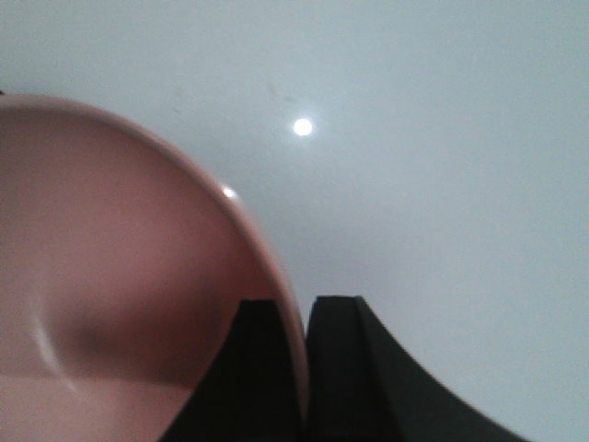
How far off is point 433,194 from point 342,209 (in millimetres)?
64

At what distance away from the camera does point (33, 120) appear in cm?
11.0

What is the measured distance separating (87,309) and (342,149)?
0.226m

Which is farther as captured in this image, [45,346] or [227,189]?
[227,189]

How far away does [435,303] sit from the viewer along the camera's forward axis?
0.962 feet

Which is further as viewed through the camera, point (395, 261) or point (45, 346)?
point (395, 261)

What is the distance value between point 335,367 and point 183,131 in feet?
0.962

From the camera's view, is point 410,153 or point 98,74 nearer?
point 410,153

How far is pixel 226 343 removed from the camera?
95 mm

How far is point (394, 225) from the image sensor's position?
1.033 feet

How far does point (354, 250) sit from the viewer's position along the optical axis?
1.016ft

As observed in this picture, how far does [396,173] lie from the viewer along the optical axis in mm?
329

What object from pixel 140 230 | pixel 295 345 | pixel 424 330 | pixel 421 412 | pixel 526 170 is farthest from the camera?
pixel 526 170

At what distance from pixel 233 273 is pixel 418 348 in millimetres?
183

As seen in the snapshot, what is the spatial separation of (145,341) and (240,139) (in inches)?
8.45

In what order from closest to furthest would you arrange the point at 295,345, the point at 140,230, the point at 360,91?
the point at 295,345
the point at 140,230
the point at 360,91

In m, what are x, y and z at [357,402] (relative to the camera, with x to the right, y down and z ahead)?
(0.012, 0.034, 0.081)

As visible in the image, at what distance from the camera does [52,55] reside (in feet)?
1.268

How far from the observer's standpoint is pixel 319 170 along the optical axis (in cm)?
33.3

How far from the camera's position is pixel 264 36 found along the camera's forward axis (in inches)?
14.93

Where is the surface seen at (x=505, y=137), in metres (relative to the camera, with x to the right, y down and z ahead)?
(0.156, -0.053, 0.333)

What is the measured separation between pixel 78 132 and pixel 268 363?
76mm

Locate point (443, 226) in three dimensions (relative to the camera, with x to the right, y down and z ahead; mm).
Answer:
(104, 11, 312)
